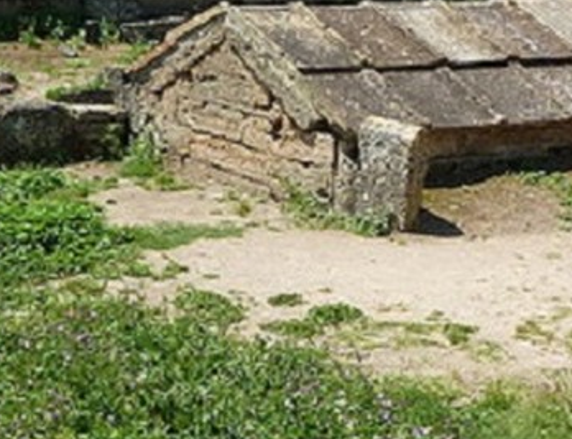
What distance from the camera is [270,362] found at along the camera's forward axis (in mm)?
6726

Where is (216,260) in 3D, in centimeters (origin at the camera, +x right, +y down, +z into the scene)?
(-43, 26, 921)

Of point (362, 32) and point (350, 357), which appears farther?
point (362, 32)

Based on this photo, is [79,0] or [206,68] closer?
[206,68]

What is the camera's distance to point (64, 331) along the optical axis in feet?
24.0

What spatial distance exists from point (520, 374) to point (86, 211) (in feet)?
12.8

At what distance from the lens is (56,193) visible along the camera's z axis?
428 inches

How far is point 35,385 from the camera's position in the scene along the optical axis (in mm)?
6608

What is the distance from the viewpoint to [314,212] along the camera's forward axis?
10333 mm

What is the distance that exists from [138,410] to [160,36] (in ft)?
35.1

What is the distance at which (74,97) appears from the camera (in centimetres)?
1292

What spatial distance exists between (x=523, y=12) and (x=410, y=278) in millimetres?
5039

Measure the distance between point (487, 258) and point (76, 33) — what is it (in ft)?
27.6

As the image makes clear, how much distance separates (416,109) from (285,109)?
1.01 metres

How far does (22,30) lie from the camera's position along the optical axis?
1632 centimetres

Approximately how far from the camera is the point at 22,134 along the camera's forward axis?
1192cm

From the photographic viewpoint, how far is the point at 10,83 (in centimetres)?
1312

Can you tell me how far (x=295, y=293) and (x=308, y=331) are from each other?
0.83 meters

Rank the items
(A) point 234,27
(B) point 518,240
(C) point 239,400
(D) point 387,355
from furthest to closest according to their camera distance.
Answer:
(A) point 234,27 > (B) point 518,240 > (D) point 387,355 > (C) point 239,400

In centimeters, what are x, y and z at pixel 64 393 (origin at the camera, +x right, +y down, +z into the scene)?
(-96, 76, 652)

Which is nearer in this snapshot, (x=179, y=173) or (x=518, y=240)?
(x=518, y=240)

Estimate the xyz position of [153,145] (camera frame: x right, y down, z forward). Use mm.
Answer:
(-1087, -612, 12190)

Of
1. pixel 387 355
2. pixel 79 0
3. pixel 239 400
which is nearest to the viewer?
pixel 239 400
